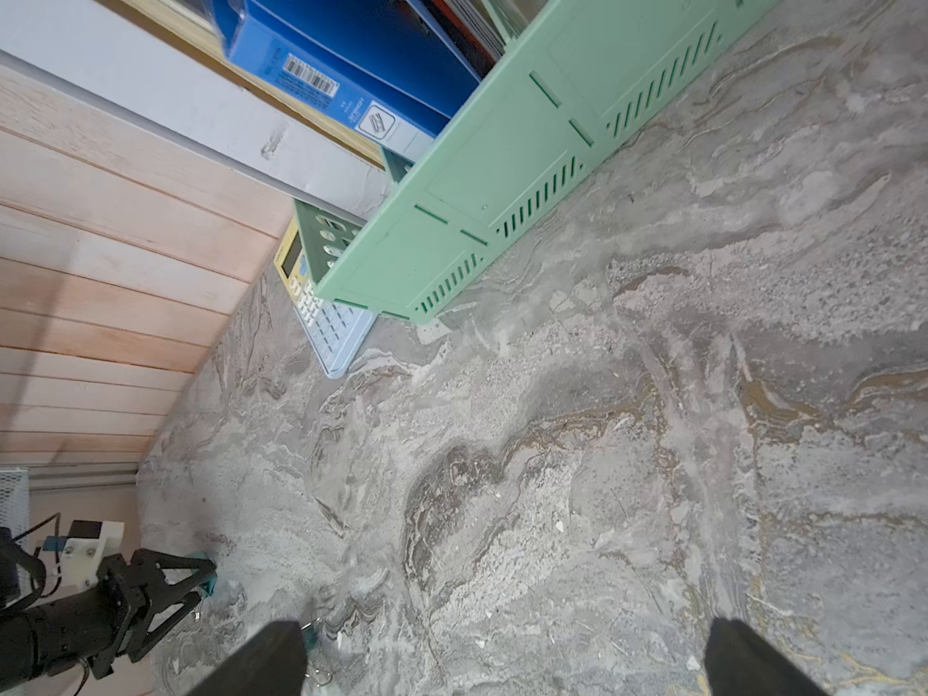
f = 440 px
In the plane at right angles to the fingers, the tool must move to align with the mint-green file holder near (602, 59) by 4.0 cm right and 12.3 cm up.
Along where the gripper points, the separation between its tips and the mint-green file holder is 17.4 cm.
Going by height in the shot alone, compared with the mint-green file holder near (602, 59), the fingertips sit lower.
